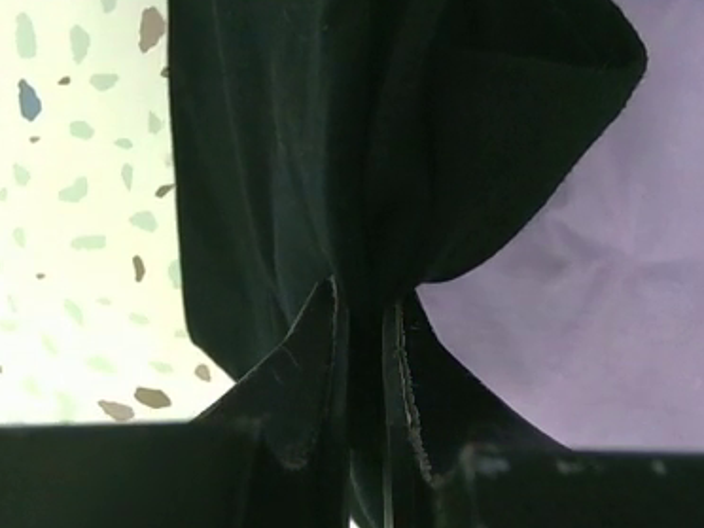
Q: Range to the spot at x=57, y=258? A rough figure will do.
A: 38 cm
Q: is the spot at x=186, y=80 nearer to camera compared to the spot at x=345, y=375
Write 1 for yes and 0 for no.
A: 0
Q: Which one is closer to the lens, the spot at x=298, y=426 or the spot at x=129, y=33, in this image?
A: the spot at x=298, y=426
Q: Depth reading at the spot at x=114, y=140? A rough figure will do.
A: 36 cm
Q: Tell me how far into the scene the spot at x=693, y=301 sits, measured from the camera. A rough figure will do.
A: 33 cm
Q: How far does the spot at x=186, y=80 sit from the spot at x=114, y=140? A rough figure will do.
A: 5 cm
